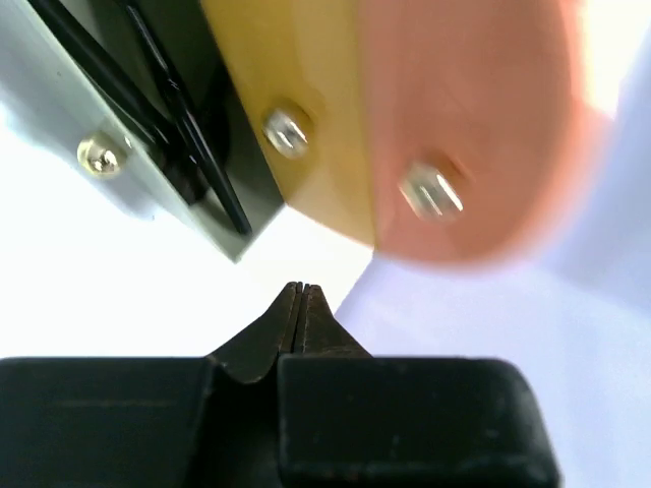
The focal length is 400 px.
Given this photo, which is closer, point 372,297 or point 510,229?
point 510,229

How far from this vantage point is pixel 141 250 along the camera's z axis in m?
0.331

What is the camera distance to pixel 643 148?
438 millimetres

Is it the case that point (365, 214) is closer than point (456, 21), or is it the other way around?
point (456, 21)

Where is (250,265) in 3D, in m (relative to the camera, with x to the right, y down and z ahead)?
(-0.080, 0.021, 0.475)

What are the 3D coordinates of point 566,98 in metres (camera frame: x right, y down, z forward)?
(0.069, -0.042, 0.110)

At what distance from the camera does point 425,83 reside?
130mm

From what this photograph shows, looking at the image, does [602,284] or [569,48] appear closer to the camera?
[569,48]

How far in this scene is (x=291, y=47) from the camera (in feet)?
0.502

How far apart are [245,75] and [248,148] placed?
0.377 ft

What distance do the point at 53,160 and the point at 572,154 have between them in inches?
10.62

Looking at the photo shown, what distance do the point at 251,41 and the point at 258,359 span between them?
0.445ft

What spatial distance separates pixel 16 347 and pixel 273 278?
0.298 meters

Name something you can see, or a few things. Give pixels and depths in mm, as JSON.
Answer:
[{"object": "yellow drawer", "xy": [295, 81], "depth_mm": 168}]

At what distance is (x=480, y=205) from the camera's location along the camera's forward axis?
0.530 feet

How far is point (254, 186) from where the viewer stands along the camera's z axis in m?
0.295

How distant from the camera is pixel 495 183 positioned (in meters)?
0.147

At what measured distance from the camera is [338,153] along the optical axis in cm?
19.3
